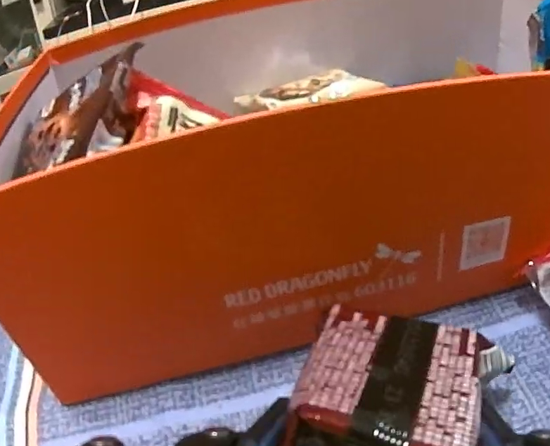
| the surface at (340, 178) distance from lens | 16.0 centimetres |
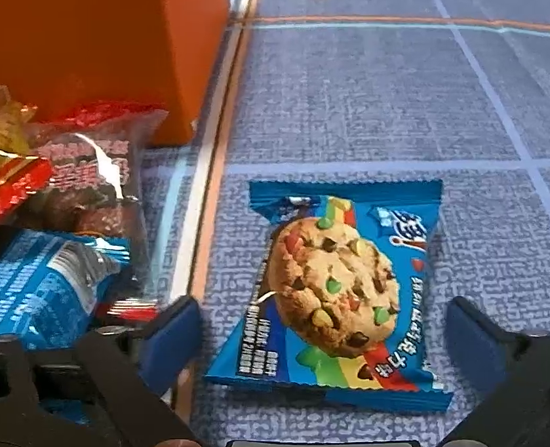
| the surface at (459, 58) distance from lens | 28.5 centimetres |
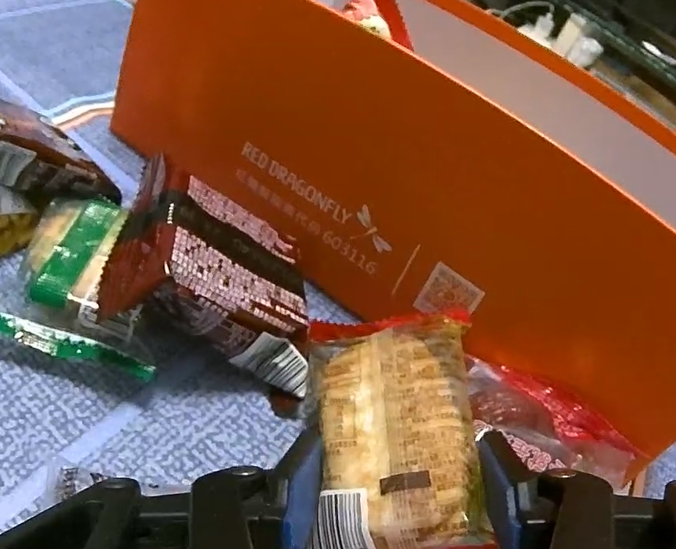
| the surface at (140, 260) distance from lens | 15.7 centimetres |
